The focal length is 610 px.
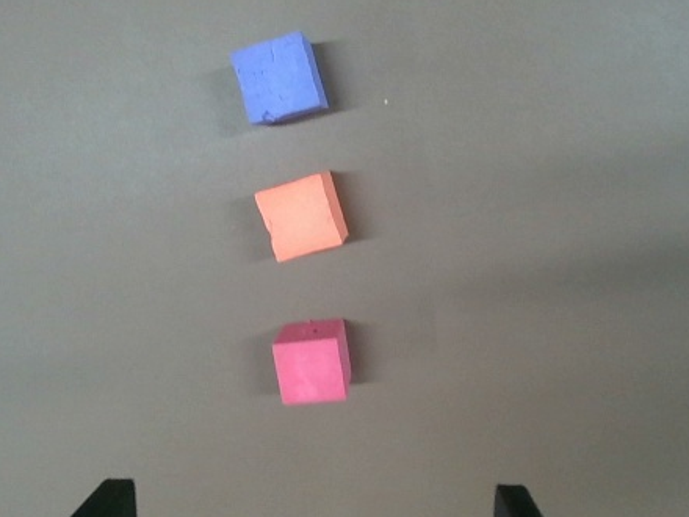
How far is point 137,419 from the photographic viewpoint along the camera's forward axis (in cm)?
64.2

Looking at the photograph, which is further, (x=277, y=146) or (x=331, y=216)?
(x=277, y=146)

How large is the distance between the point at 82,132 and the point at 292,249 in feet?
0.777

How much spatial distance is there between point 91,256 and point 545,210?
443 mm

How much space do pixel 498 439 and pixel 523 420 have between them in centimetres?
3.2

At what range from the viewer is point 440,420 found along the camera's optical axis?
1.997 feet

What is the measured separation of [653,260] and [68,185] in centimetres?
56.2

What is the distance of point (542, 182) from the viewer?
0.552m

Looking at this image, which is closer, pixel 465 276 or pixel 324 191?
pixel 324 191

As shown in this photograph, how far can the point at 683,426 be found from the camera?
1.918 feet

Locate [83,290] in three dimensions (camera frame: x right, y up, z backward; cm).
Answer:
(-26.5, -3.3, -61.8)

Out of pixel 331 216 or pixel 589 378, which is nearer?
pixel 331 216

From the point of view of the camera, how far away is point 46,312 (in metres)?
0.626

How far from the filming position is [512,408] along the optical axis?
1.962 ft

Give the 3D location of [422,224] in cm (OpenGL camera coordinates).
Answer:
(7.3, 3.1, -57.1)

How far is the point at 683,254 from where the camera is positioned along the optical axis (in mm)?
552

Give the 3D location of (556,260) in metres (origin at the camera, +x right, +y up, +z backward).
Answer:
(0.199, -0.003, -0.565)

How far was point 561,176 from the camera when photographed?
55.0 cm

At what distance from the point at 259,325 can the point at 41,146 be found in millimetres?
271

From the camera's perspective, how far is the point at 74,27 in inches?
22.31

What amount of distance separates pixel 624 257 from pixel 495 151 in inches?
6.14
